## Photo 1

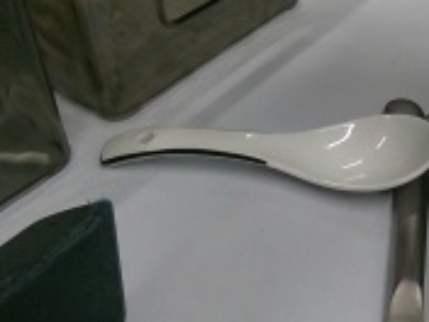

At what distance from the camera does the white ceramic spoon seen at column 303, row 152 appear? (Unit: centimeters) 21.9
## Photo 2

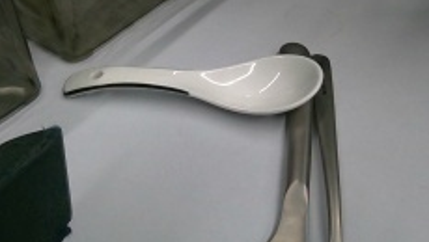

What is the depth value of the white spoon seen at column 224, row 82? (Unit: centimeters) 22.4
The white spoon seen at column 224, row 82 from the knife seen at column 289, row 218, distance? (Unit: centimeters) 8.6
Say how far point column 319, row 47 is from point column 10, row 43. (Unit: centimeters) 17.5
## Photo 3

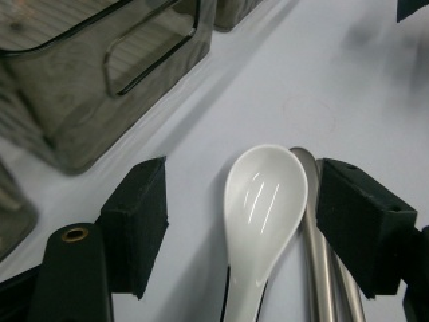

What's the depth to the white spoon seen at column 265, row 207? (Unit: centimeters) 16.0
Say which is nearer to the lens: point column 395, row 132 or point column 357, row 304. point column 357, row 304
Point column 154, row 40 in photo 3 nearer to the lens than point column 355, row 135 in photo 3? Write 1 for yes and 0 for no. 1
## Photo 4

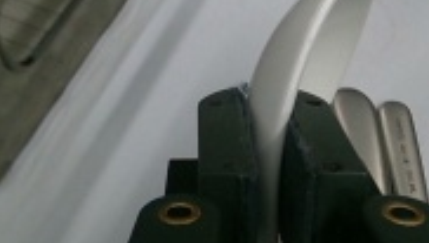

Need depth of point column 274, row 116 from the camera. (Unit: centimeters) 9.9
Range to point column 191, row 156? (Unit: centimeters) 18.7
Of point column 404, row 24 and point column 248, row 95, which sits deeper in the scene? point column 404, row 24
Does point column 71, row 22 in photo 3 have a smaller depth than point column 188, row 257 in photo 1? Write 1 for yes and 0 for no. 0
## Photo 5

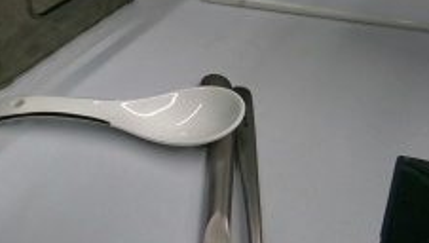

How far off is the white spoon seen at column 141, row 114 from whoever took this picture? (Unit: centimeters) 22.4
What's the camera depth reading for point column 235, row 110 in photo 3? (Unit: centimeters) 20.0
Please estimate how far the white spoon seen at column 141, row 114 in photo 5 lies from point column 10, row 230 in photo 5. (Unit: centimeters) 9.3
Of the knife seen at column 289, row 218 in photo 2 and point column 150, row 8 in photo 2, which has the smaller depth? knife seen at column 289, row 218 in photo 2
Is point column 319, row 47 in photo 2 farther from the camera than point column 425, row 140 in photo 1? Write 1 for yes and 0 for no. 1
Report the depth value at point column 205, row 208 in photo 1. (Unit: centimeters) 20.6
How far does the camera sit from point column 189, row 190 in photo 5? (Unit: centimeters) 19.6
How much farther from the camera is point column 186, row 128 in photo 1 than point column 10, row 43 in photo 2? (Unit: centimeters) 3.5
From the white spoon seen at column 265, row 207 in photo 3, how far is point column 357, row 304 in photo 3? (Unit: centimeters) 6.3
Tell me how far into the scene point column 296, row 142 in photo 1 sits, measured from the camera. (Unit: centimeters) 22.2
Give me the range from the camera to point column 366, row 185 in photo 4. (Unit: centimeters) 7.7
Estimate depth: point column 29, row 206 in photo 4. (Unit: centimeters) 17.9
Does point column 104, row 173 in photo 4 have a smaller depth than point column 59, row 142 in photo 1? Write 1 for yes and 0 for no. 1
